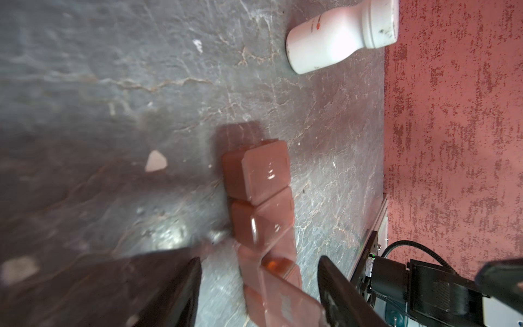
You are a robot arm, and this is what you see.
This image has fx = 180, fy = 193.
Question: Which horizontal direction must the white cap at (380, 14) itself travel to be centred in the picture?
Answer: left

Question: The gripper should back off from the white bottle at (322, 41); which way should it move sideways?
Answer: left

